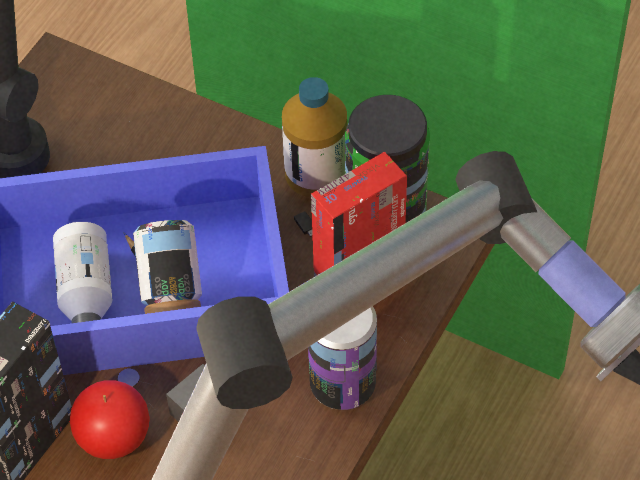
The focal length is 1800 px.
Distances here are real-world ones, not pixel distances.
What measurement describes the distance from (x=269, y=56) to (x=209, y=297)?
25.52 inches

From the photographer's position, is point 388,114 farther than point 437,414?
No

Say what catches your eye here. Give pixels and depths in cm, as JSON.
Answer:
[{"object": "plug", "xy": [304, 223], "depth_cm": 190.5}, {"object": "can", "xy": [345, 363], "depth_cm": 170.4}]

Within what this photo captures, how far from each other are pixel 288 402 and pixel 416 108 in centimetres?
32.2

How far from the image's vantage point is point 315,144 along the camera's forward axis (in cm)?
185.6

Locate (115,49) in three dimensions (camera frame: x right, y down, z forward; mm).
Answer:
(-349, -325, 3075)

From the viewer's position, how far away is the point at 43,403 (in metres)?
1.705

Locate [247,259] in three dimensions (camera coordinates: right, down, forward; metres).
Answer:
(-0.076, 0.020, 1.883)

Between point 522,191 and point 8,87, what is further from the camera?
point 8,87

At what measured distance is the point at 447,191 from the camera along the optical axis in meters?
2.459

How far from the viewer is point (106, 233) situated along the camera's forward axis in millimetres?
1906

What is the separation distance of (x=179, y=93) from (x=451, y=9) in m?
0.367

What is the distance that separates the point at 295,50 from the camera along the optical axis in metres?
2.386

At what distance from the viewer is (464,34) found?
219.1cm

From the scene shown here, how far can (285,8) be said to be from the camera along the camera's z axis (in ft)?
7.638

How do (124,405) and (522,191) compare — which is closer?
(522,191)

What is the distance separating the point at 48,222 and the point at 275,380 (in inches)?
27.83

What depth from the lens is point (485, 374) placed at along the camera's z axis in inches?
106.01
